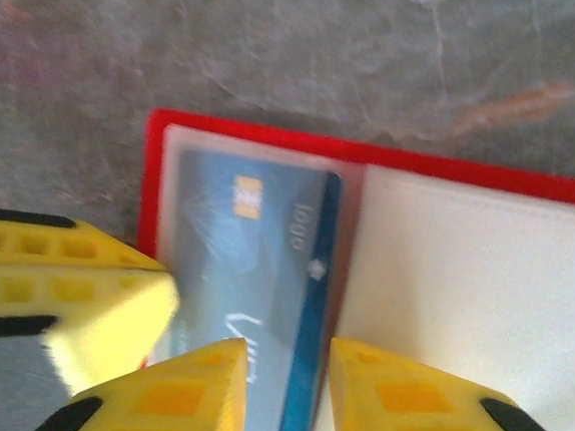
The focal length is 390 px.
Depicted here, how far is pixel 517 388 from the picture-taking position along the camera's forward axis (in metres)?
0.076

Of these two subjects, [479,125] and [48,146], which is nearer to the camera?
[479,125]

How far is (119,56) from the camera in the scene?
0.453 ft

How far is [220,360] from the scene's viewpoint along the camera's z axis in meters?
0.078

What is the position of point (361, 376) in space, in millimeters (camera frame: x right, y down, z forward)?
(13, 29, 71)

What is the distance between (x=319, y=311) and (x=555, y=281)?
5.0 centimetres

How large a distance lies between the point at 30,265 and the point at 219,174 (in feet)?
0.179

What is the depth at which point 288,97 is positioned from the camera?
4.30 inches

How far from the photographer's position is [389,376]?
0.072 metres

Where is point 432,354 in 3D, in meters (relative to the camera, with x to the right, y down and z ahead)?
(0.031, 0.029, 0.082)

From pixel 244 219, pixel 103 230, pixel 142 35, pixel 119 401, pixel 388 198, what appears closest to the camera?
pixel 119 401

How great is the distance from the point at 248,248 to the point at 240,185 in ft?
0.055

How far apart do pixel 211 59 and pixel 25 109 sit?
0.103 metres

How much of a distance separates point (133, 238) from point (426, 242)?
0.349 ft

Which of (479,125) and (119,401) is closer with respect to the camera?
(119,401)

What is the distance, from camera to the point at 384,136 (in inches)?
3.86

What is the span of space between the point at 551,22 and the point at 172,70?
0.342 feet

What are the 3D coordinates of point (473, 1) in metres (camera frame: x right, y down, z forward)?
(0.041, -0.048, 0.085)

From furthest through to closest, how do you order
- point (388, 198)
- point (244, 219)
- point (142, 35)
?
point (142, 35), point (244, 219), point (388, 198)

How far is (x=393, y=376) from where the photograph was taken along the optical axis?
0.072 meters

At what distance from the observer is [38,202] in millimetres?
171

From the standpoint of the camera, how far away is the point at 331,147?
10.0cm
